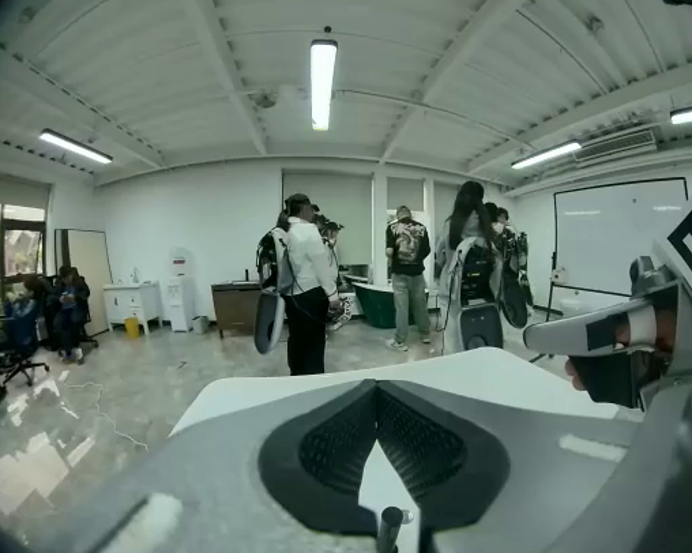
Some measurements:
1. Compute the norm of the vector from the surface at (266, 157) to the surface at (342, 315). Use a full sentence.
The real-world distance between the surface at (266, 157) and the surface at (342, 315) is approximately 9.8 ft.
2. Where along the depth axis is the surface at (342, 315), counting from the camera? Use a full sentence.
The picture puts the surface at (342, 315) at a depth of 4.5 ft.
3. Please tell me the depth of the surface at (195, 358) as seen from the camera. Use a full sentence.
The surface at (195, 358) appears at a camera distance of 6.5 ft.
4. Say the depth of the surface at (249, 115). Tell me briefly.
The surface at (249, 115) is at a depth of 6.3 ft.
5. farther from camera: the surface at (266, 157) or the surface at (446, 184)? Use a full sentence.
Between the surface at (266, 157) and the surface at (446, 184), the one lying at greater depth is the surface at (446, 184).
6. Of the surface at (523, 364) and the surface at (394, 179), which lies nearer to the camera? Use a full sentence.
Of the surface at (523, 364) and the surface at (394, 179), the camera is closer to the surface at (523, 364).
